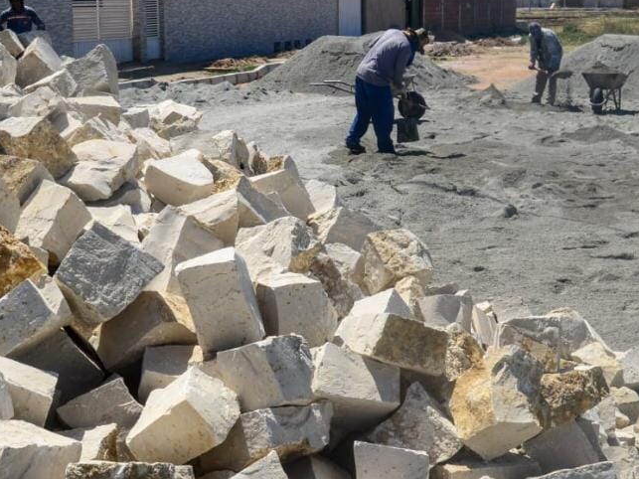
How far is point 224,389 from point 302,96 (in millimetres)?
17637

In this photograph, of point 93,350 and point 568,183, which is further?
point 568,183

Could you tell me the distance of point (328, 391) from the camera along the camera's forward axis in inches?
122

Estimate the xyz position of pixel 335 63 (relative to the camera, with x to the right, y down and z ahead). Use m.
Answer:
(0.33, -3.63, 21.64)

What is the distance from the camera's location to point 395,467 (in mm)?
2972

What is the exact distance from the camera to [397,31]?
13.1m

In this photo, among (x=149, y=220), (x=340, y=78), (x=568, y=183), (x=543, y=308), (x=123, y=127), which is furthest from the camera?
(x=340, y=78)

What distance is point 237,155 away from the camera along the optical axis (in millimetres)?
5786

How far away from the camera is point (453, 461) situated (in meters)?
3.23

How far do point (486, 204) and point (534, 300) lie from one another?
314cm

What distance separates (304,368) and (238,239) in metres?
1.12

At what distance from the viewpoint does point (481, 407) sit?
314 centimetres

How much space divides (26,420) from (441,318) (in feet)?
5.57

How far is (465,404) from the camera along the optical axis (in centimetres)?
322

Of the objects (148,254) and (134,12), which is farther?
(134,12)

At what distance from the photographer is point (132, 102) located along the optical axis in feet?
59.7

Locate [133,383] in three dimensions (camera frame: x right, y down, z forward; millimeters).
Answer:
(-593, 459, 3388)

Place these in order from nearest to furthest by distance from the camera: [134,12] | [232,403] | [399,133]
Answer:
1. [232,403]
2. [399,133]
3. [134,12]

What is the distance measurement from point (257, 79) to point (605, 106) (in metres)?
8.25

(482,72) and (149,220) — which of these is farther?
(482,72)

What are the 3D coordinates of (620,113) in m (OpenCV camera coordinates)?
(4.93, -2.06, 17.04)

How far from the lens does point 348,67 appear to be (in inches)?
844

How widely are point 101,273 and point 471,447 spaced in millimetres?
1242
